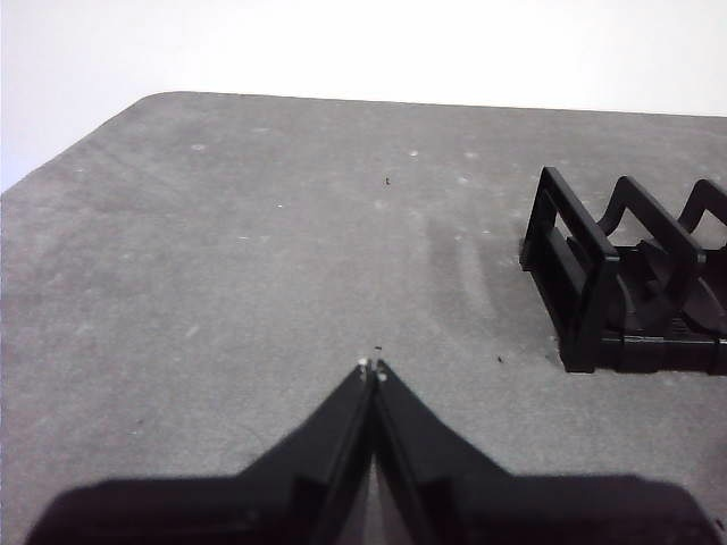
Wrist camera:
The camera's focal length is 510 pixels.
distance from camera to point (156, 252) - 38.3 centimetres
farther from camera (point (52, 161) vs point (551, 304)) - point (52, 161)
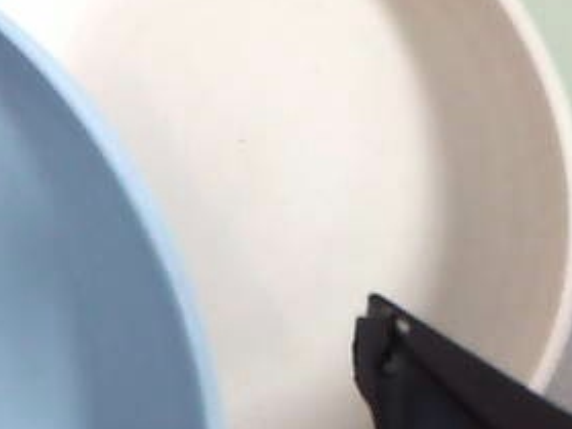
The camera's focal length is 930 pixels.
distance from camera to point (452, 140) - 25.7 centimetres
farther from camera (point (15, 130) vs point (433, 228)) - point (433, 228)
